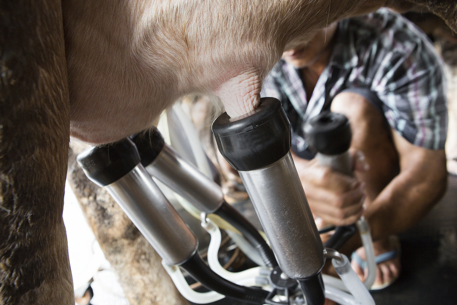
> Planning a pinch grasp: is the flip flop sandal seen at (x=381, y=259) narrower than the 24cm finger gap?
yep
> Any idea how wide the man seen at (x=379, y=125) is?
37.6cm
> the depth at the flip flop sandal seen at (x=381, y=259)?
85.9cm
